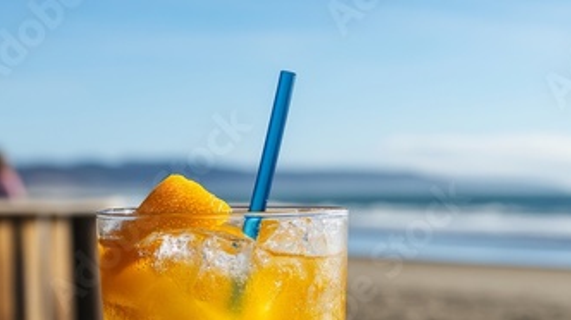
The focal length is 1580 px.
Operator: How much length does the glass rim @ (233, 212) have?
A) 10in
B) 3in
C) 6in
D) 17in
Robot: B)
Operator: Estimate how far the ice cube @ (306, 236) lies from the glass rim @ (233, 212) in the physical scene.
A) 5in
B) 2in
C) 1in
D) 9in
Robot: C)
